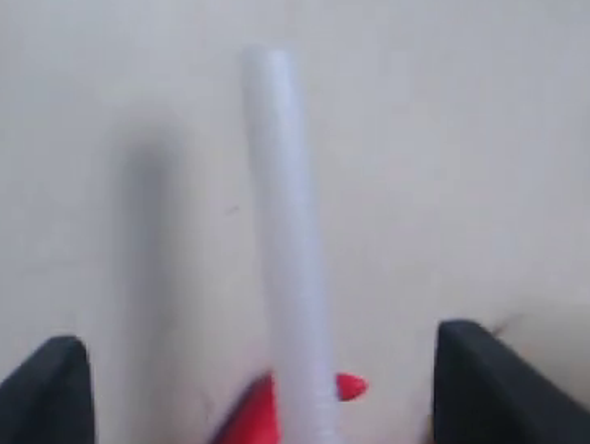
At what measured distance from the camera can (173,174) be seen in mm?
177

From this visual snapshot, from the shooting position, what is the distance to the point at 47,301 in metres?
0.161

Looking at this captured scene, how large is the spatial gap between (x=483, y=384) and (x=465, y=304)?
0.460ft

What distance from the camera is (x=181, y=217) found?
179mm

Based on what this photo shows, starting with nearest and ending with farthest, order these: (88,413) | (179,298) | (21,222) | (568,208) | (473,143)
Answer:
(88,413)
(21,222)
(179,298)
(473,143)
(568,208)

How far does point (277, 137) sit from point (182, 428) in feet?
0.233

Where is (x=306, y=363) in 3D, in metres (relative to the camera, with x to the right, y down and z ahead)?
(0.003, 0.033, 0.191)

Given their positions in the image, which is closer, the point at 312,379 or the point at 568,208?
the point at 312,379

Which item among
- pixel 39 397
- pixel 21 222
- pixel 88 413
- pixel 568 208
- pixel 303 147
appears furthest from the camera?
pixel 568 208

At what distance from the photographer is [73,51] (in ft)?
0.533

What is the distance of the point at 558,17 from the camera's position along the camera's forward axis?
0.265 metres

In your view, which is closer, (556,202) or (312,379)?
(312,379)

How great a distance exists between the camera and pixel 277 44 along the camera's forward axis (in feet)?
0.639

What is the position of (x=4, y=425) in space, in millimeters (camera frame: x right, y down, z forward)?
(-33, 23, 91)

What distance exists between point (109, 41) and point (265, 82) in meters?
0.041

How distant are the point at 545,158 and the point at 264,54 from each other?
0.113m

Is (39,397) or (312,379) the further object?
(312,379)

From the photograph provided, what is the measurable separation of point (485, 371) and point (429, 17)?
14.9 cm

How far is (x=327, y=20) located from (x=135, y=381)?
0.101 metres

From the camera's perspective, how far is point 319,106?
203mm

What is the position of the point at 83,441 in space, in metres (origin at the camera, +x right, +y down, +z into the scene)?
(-0.030, 0.031, 0.114)

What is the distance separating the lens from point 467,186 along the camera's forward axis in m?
0.238

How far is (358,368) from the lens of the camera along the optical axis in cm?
21.3
